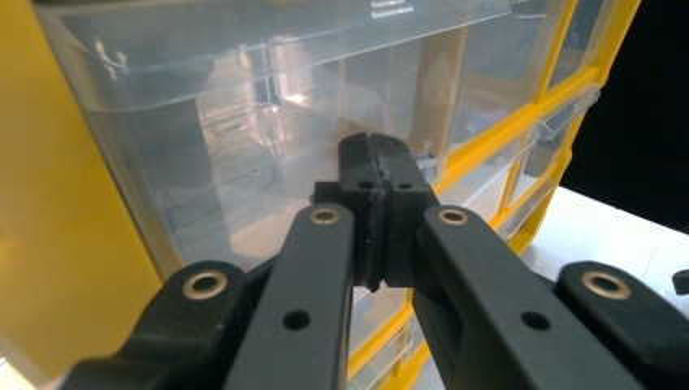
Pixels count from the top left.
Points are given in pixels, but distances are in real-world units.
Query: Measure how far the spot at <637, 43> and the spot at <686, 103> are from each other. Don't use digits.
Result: nineteen centimetres
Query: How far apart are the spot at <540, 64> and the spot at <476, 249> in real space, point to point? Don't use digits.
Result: nineteen centimetres
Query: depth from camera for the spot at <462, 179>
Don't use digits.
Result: nineteen centimetres
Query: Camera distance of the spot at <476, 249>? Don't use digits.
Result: seven centimetres
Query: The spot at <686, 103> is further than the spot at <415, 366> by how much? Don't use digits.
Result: fifty-nine centimetres
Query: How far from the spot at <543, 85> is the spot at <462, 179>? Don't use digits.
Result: ten centimetres
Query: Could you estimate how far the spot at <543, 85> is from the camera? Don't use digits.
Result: twenty-three centimetres
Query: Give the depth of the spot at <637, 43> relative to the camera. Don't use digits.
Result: eighty-nine centimetres
